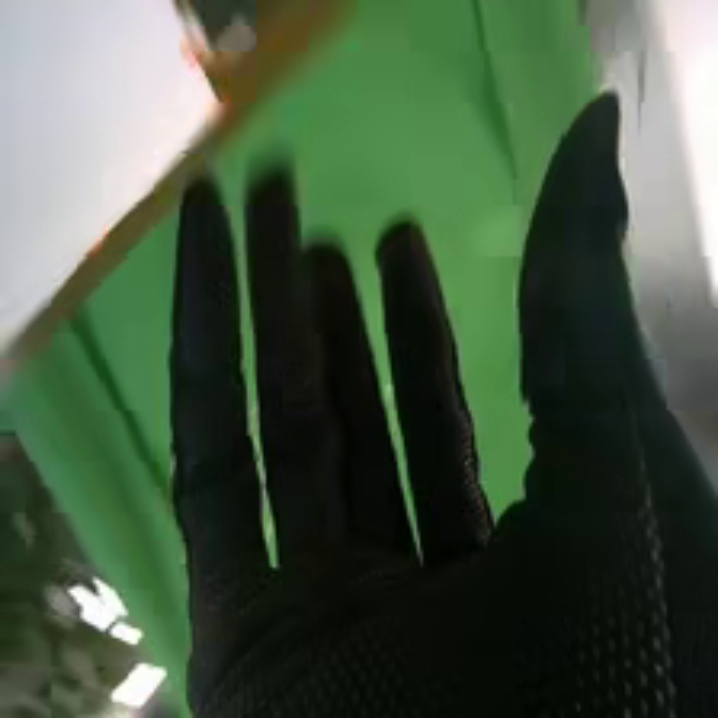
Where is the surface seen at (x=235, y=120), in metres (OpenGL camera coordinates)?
(-0.139, 0.146, -0.395)

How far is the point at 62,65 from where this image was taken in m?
0.192

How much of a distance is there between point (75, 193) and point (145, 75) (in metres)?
0.079

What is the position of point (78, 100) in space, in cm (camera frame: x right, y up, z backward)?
(-17.1, 8.6, -21.6)

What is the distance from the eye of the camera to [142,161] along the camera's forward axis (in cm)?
30.6

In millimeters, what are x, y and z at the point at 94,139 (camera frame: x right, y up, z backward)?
(-183, 83, -245)

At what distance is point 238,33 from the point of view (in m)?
0.298

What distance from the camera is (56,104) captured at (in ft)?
0.669

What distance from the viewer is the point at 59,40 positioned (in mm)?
181

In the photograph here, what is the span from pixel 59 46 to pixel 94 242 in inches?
6.69

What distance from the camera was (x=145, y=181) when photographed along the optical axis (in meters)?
0.330

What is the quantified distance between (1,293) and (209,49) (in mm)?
189

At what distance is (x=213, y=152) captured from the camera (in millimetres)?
403

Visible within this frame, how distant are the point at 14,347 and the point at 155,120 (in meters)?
0.197

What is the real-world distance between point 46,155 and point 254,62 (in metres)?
0.181

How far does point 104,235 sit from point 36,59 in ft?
0.563

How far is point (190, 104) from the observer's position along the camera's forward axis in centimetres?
30.7

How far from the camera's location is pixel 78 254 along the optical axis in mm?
320
